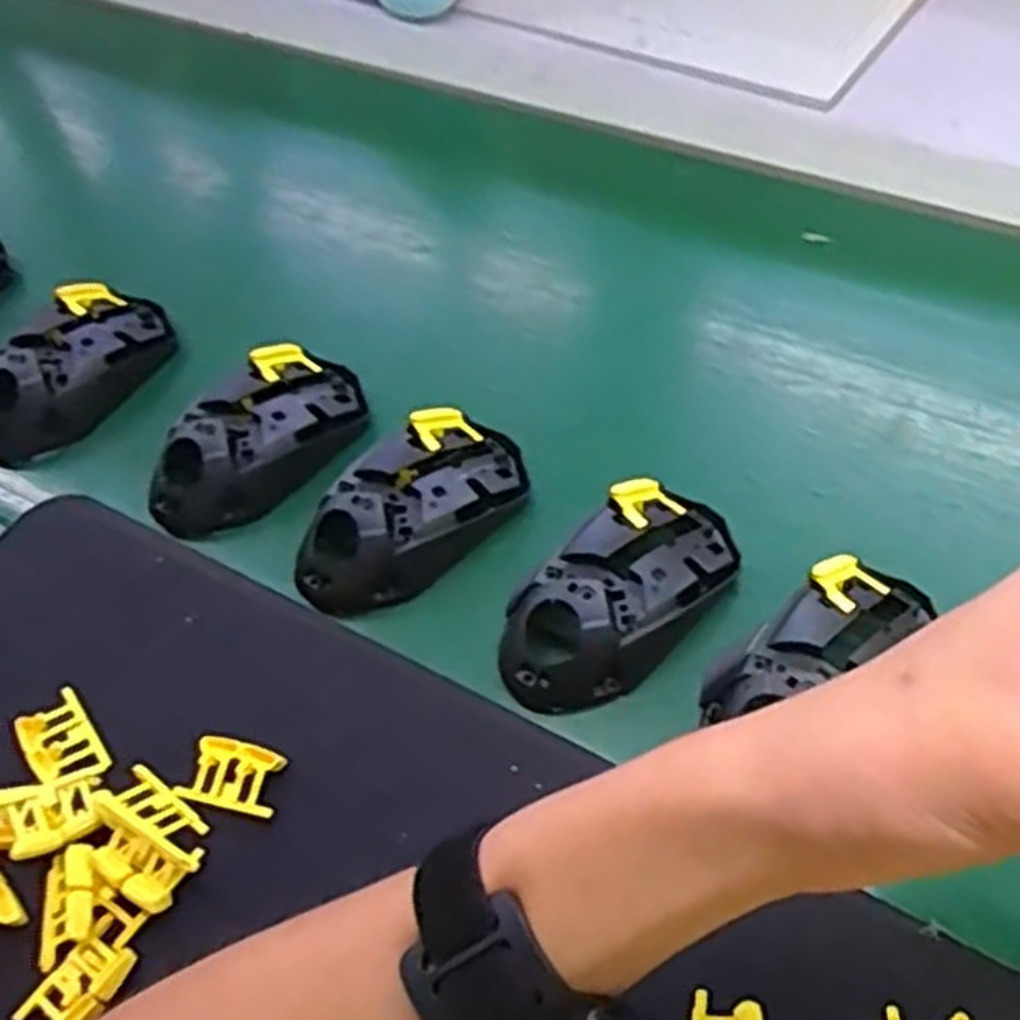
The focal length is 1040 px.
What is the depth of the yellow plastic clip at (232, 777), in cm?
40.8
